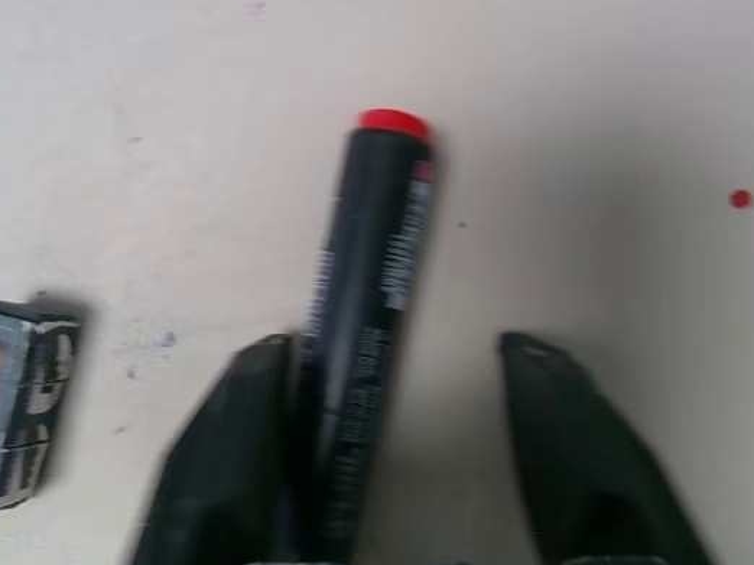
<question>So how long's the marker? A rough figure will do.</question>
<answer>3 inches.</answer>
